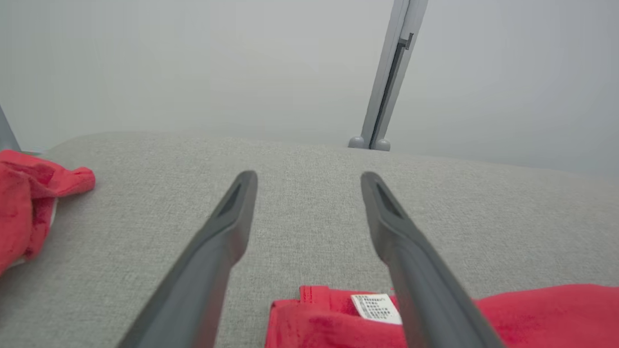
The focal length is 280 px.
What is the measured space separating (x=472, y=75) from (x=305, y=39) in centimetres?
39.7

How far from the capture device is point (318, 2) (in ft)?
1.790

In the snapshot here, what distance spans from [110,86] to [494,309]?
2.778 feet

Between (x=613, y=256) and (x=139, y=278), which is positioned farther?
(x=613, y=256)

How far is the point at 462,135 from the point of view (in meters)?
0.710

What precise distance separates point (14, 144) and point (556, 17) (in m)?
1.420

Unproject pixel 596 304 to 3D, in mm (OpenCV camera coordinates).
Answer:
(219, 100, 197)

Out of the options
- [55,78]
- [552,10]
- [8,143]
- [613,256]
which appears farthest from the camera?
[8,143]

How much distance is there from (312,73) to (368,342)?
58.3 centimetres

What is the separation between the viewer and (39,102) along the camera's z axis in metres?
0.709

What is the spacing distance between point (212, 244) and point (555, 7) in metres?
0.790

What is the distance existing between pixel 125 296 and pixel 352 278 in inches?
6.52

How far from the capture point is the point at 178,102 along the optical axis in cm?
69.0

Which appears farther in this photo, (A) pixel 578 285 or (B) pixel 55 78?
(B) pixel 55 78

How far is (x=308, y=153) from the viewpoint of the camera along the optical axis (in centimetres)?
38.9

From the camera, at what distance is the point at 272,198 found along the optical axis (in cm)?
29.5

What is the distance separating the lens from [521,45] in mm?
571

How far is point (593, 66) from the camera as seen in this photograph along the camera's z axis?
0.583m

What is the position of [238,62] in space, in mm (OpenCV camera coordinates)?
(-163, -257, 624)

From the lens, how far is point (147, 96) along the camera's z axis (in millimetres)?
685

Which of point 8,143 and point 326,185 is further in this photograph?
point 8,143

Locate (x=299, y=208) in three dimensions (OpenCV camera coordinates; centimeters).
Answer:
(-1.1, 3.5, 28.5)

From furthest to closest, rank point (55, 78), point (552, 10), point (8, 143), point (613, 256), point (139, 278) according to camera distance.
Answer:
point (8, 143) > point (55, 78) > point (552, 10) > point (613, 256) > point (139, 278)
